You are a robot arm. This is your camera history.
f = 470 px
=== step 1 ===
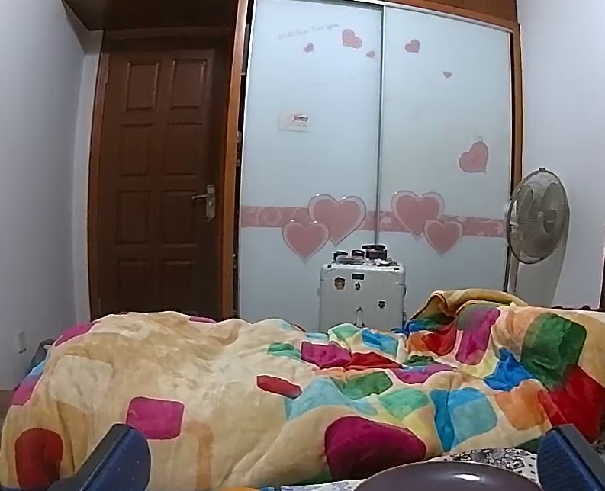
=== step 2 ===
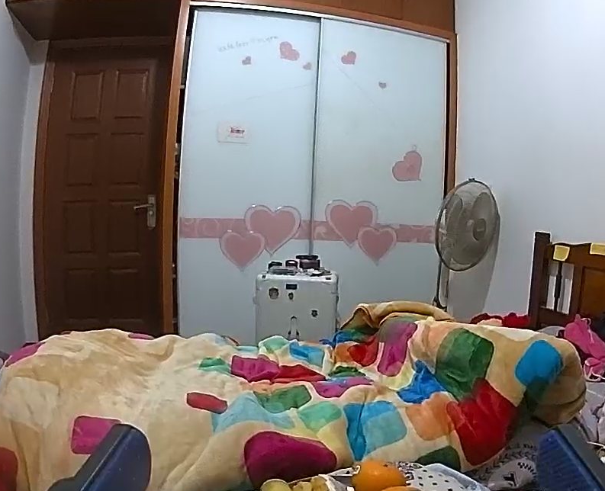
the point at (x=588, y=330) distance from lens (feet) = 4.6
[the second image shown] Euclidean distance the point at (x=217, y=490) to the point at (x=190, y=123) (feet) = 6.4
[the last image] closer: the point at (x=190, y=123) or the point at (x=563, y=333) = point at (x=563, y=333)
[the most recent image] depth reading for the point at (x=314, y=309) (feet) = 6.7
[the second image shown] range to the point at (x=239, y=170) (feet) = 7.6
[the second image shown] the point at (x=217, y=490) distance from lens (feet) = 2.1
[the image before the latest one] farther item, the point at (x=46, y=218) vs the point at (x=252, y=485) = point at (x=46, y=218)
